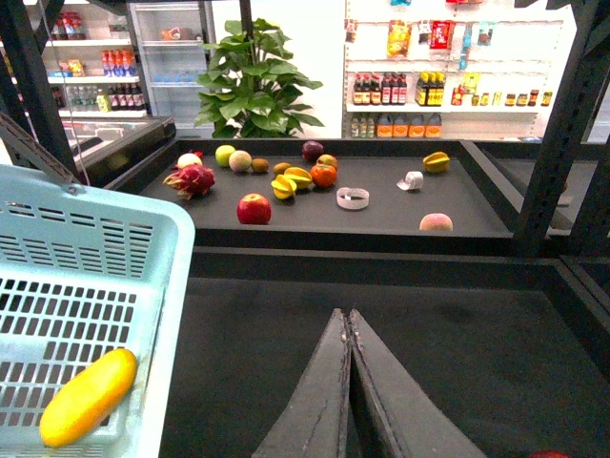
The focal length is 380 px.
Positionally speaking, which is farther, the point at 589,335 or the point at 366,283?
the point at 366,283

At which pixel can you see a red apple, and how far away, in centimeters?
(254, 207), 102.5 centimeters

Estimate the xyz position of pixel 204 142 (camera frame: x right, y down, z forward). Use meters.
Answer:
(-0.420, -0.377, 1.571)

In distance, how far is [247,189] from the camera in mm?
1266

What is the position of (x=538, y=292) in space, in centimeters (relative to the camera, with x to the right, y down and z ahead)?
(47.6, 12.0, 76.7)

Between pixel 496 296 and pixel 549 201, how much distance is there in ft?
0.698

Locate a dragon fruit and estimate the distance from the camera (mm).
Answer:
(192, 178), 1196 mm

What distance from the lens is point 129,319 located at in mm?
509

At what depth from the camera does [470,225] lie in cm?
102.8

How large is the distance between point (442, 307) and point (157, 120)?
1.318m

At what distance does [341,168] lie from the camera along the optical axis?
1.416 m

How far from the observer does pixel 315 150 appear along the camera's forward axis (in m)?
1.462

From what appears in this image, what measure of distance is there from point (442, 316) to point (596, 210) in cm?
38.1

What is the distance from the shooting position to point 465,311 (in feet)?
2.400

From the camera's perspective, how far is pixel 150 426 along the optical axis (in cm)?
28.3

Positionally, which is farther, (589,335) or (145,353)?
(589,335)

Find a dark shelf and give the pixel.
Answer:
(381,223)

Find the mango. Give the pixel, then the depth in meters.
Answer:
[88, 395], 0.418 meters

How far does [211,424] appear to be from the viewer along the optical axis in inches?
21.82

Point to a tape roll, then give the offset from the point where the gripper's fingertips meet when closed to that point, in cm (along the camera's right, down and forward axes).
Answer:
(353, 197), offset (13.8, -13.5, 107.1)

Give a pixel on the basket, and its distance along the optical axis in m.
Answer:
[85,248], 0.458 m

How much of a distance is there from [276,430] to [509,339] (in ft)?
2.392

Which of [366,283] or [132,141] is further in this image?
[132,141]
